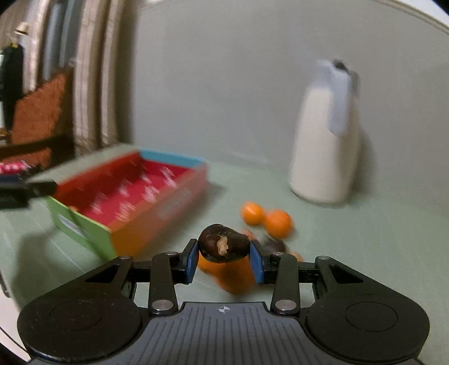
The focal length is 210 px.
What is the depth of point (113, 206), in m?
0.316
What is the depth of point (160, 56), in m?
0.565
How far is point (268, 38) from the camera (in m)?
0.422
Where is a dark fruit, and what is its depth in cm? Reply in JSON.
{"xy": [220, 243], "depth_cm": 12.4}
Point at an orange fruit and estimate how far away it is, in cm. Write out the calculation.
Location: (251, 212)
Edge pixels: (240, 213), (264, 213)
Apparent size = 264 - 240 = 24 px
True size ≈ 3.5 cm
Depth = focal length * true size / apparent size = 210 * 3.5 / 24 = 30.6 cm
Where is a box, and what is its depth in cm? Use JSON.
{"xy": [116, 205], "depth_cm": 31.9}
